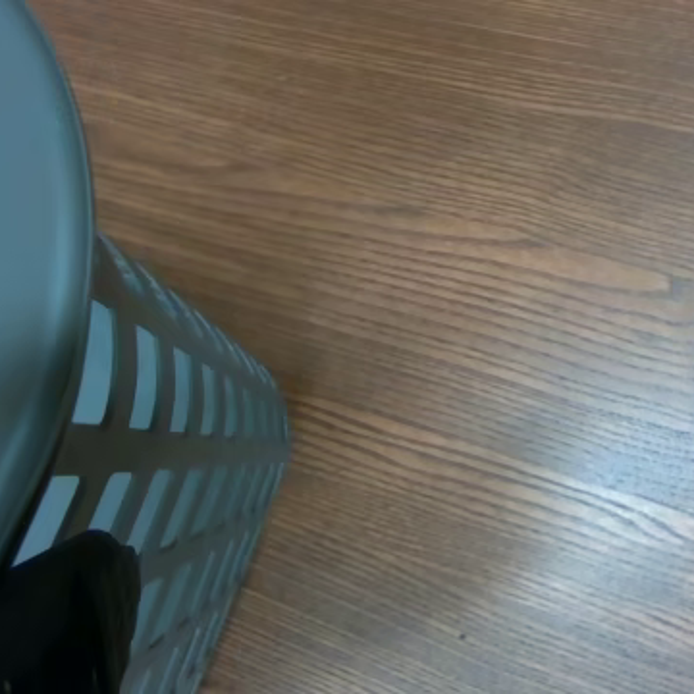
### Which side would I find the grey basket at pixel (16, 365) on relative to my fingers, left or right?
left

